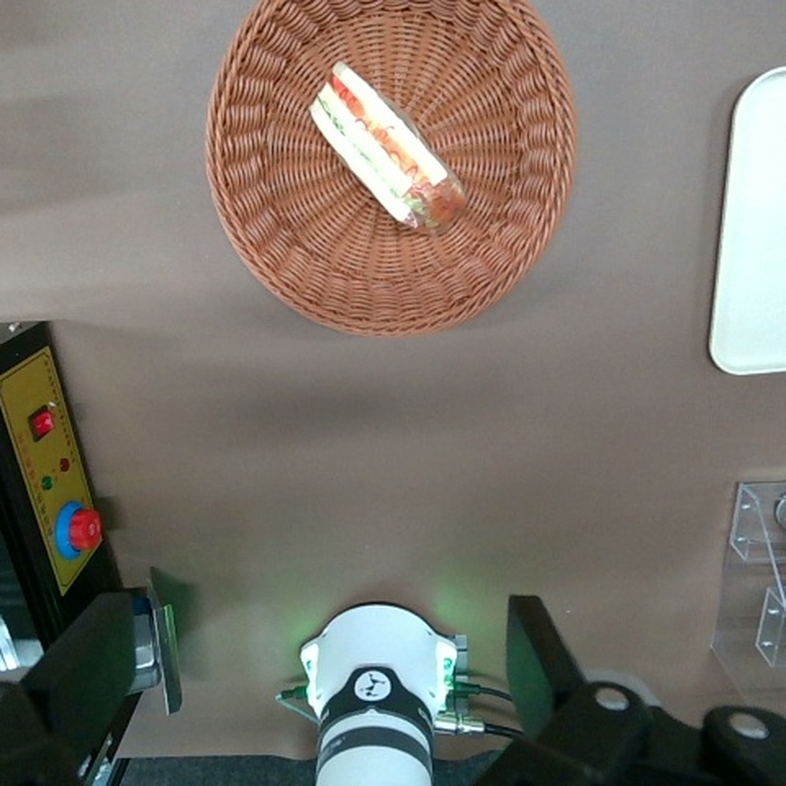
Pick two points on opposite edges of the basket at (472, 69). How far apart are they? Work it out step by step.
Actual size ≈ 28.9 cm
Opposite edges: (208, 167), (572, 167)
Size in the image = 572 - 208 = 364 px
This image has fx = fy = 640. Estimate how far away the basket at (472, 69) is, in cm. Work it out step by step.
Depth = focal length · actual size / size in the image = 640 · 28.9 / 364 = 50.8 cm
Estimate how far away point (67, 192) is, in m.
0.575
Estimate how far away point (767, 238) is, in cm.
56.6
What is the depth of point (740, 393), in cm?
62.7
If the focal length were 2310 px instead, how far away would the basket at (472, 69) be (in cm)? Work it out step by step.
Depth = focal length · actual size / size in the image = 2310 · 28.9 / 364 = 183.4 cm
